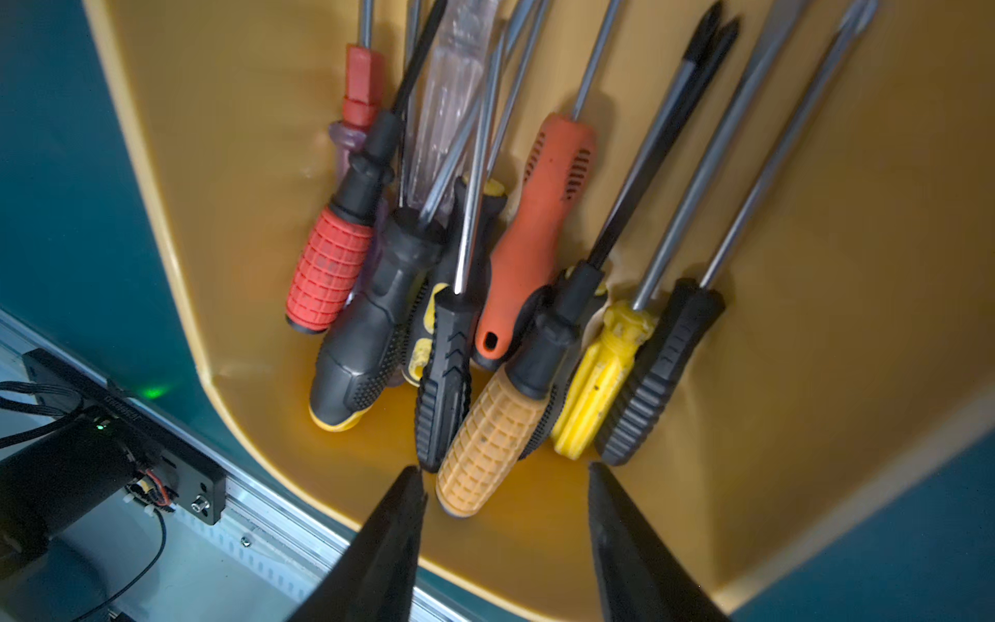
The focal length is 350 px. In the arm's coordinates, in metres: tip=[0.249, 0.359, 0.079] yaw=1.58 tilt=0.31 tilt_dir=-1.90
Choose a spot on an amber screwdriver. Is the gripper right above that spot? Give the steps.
Amber screwdriver: pixel (491, 447)
Spot straight below the gripper: (514, 449)
Offset right in the picture ~ -0.008 m
Offset up in the picture ~ 0.000 m
Picture right, in the arm's axes = (cos(yaw), sin(yaw)) = (cos(1.58), sin(1.58)) = (-0.009, 1.000)
Picture up, in the arm's axes = (-sin(yaw), cos(yaw)) = (-1.000, -0.009)
Move = offset right * picture right + offset up * picture up = -0.008 * (-0.009, 1.000) + 0.000 * (-1.000, -0.009) = (0.000, -0.008) m
New position = tip + move = (0.249, 0.359) + (0.000, -0.008) = (0.249, 0.351) m
Distance to move = sqrt(0.000**2 + (-0.008)**2) = 0.008 m
Lined up (within 0.02 m)? 0.008 < 0.02, so yes
